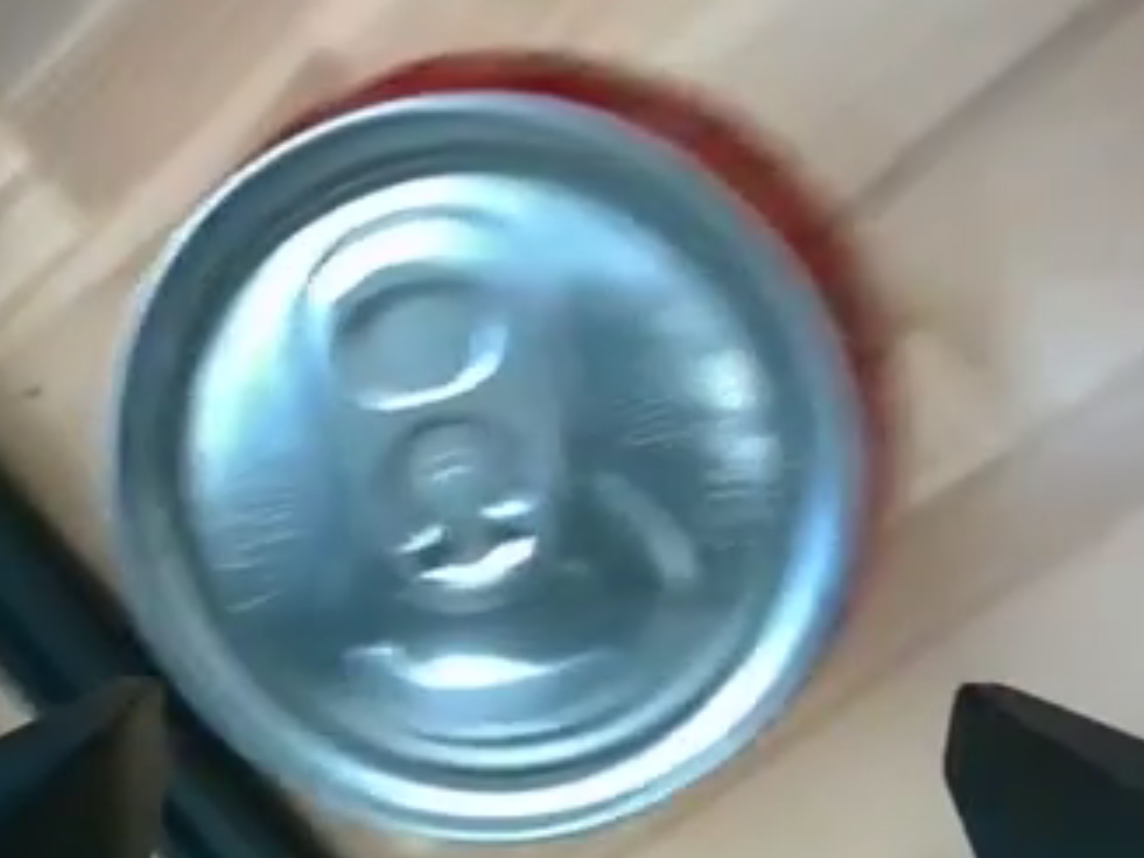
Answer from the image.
### Could you tell me the width of the can? [cm]
12.7 cm

